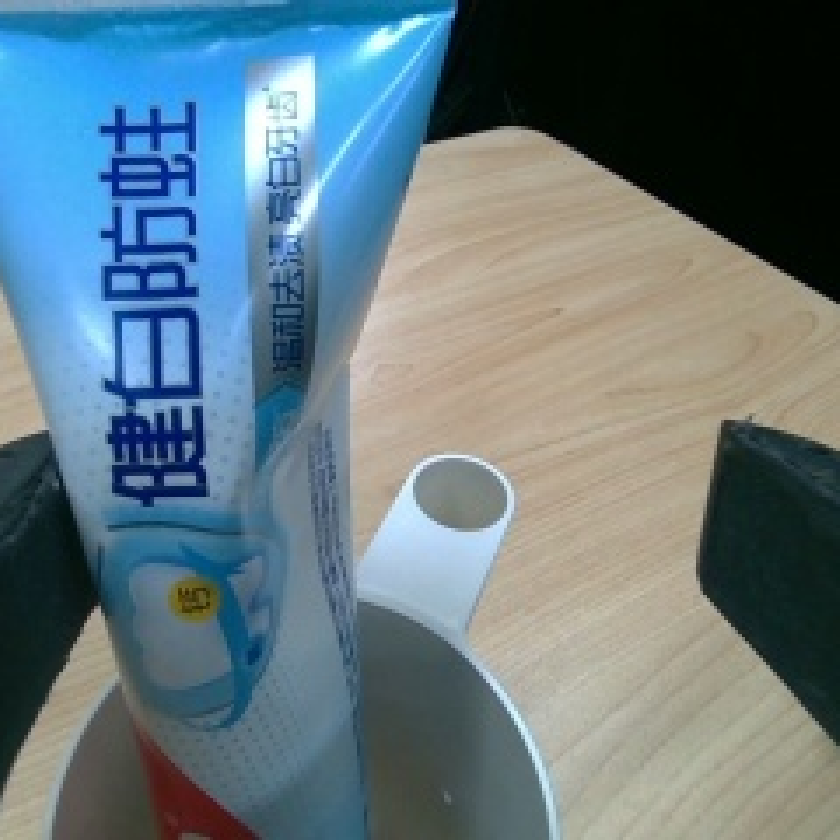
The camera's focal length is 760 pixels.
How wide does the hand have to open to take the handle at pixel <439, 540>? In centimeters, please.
2.1 centimeters
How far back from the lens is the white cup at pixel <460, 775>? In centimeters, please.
13.9 centimeters
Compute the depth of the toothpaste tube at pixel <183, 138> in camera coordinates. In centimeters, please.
6.5 centimeters
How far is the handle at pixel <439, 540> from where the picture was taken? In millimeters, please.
143 millimeters
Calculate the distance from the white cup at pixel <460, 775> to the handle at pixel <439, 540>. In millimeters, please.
43 millimeters
